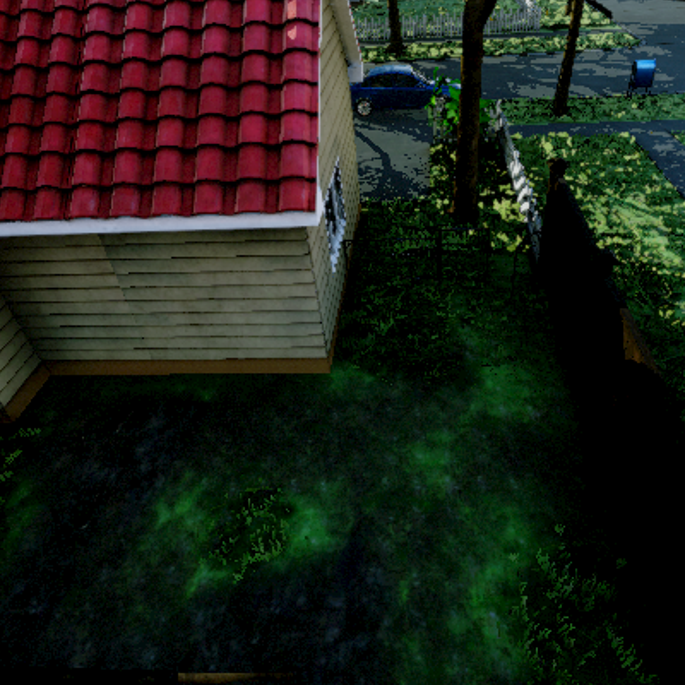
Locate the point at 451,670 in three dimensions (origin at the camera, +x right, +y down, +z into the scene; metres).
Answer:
(1.12, 3.30, 5.71)

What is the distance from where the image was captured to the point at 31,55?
7.53 meters

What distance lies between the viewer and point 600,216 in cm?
1230

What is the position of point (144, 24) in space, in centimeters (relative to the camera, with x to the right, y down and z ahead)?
(-265, -429, 731)

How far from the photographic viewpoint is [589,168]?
14.4m

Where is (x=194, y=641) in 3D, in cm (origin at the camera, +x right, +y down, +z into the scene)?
(-161, 326, 638)

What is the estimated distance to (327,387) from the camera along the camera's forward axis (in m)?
9.10

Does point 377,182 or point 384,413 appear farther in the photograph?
point 377,182

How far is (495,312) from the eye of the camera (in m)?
9.93

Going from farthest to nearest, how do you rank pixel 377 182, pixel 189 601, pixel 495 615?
1. pixel 377 182
2. pixel 189 601
3. pixel 495 615

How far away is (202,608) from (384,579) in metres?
2.11

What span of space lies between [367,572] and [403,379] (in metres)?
3.22

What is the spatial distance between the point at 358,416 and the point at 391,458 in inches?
37.6

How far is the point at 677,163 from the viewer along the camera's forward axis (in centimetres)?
1418

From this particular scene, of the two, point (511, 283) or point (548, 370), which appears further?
point (511, 283)

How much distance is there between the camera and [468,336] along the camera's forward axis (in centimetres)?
960

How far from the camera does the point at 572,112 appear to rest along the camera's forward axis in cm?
1788

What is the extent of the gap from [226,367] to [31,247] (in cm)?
340

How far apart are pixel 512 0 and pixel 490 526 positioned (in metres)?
38.1

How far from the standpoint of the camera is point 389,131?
59.5 feet

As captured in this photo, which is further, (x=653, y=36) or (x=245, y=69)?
(x=653, y=36)

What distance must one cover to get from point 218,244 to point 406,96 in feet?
46.1

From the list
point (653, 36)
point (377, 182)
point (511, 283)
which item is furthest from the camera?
point (653, 36)
